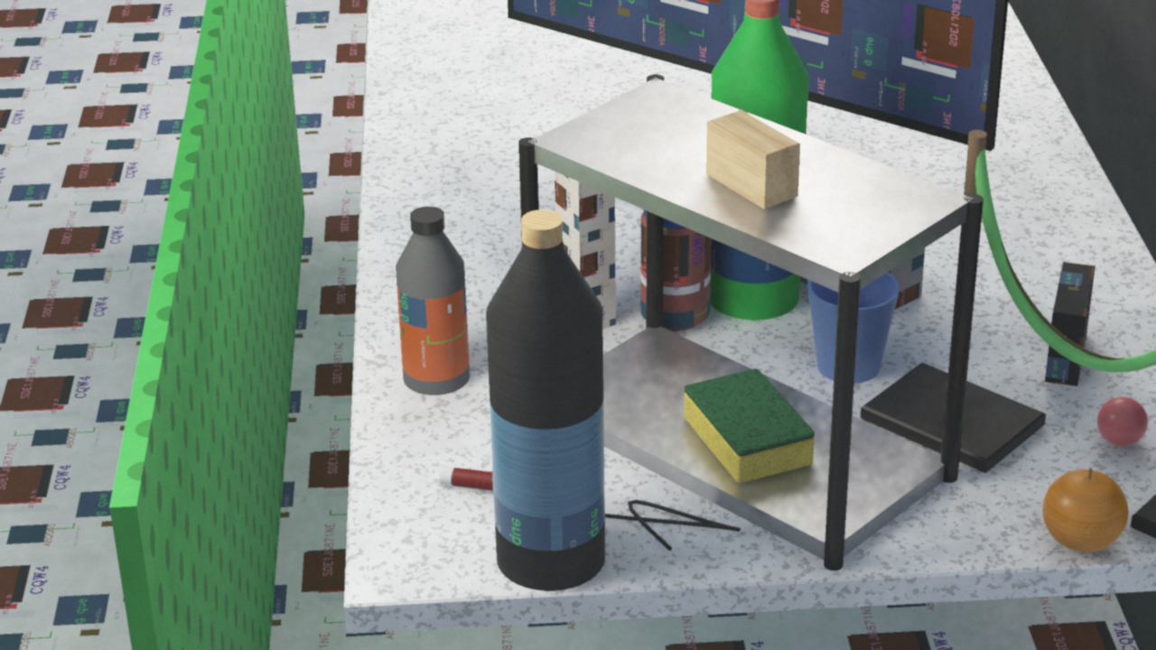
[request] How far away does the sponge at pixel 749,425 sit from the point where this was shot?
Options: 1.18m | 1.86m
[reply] 1.86m
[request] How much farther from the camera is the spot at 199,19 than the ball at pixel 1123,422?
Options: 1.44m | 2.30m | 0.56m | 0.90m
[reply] 2.30m
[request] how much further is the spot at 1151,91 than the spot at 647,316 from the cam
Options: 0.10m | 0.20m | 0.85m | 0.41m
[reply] 0.41m
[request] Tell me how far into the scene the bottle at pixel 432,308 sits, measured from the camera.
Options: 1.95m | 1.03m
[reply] 1.95m
